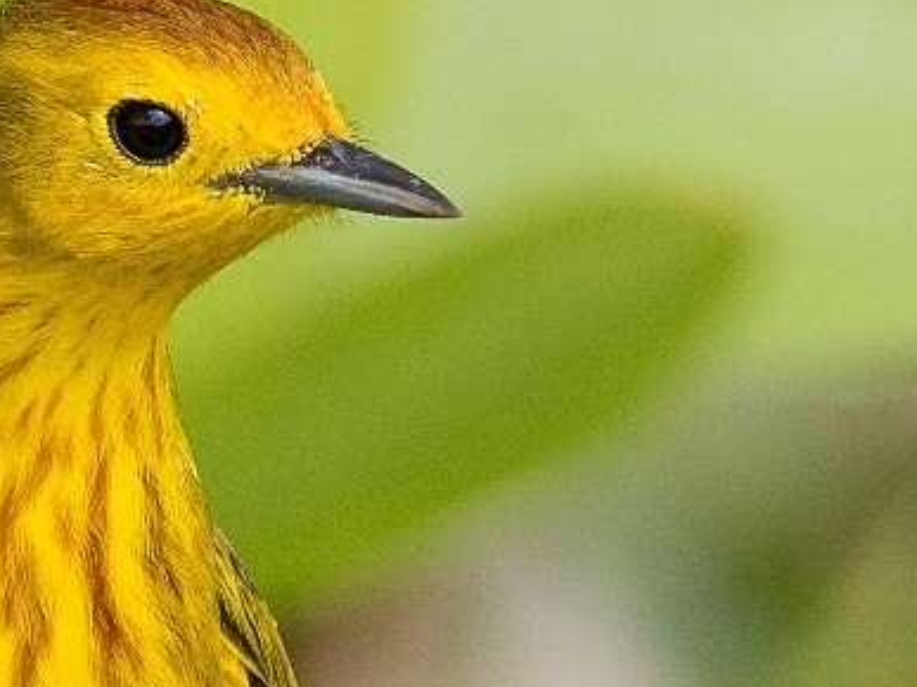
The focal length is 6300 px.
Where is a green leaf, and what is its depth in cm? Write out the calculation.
Location: (451, 380)
Edge pixels: (216, 505), (735, 228)
Size in the image = √((735 - 216)² + (505 - 228)²) = 588 px
Actual size ≈ 3.8 cm
Distance from the camera = focal length × actual size / size in the image = 6300 × 3.8 / 588 = 40.7 cm
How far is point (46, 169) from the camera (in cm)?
36.0
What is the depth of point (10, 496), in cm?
36.9
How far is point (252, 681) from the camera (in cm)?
37.4
